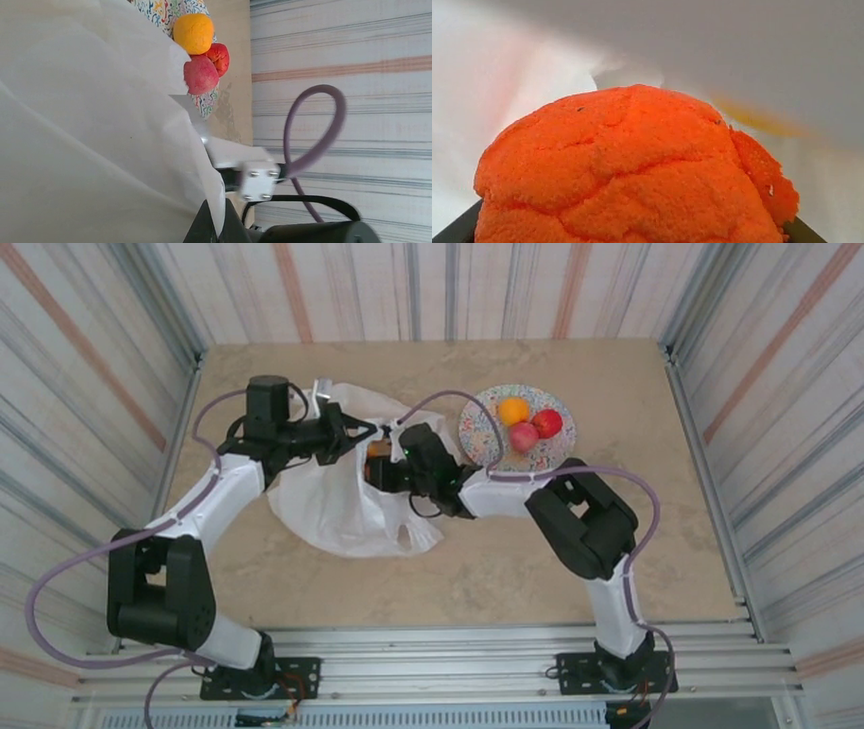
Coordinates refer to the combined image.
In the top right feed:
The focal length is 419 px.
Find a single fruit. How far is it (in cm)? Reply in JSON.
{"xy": [626, 213], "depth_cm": 7.0}
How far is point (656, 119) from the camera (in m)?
0.080
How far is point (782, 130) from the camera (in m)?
0.174
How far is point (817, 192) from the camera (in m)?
0.157
